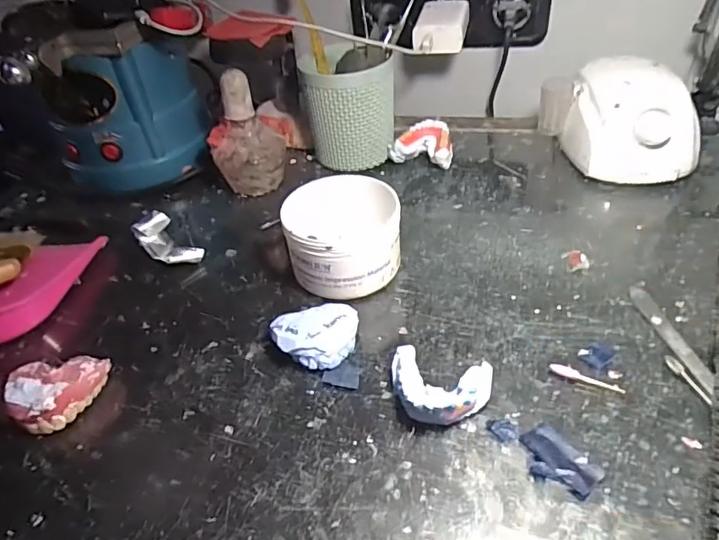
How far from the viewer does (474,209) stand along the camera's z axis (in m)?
0.49

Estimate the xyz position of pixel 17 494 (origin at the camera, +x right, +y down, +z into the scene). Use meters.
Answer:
(-0.204, 0.134, 0.311)

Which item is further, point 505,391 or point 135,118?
point 135,118

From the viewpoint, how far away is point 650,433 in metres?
0.31

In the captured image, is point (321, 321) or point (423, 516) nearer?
point (423, 516)

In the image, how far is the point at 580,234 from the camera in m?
0.45

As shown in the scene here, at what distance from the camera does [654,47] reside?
1.875 ft

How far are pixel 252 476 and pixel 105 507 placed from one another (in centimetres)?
8.6

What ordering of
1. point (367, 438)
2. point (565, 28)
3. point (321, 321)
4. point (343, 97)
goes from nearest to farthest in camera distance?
point (367, 438)
point (321, 321)
point (343, 97)
point (565, 28)

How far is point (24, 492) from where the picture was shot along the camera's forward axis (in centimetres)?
31.1

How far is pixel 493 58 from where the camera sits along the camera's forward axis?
2.038 ft

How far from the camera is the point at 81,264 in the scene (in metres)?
0.47

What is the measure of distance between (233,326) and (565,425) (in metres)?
0.24

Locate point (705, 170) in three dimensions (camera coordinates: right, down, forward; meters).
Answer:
(0.336, -0.097, 0.507)

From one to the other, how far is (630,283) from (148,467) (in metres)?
0.36

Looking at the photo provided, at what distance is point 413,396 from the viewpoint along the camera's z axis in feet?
1.02

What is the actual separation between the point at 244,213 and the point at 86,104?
0.603ft

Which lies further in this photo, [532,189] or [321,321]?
[532,189]

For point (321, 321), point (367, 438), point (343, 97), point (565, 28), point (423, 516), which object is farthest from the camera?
point (565, 28)

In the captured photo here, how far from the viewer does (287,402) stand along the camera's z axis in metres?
0.34

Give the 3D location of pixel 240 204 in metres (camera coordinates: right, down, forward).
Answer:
(-0.123, -0.067, 0.536)

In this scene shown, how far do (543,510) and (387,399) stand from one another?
0.11m

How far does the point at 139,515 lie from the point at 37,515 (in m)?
0.06
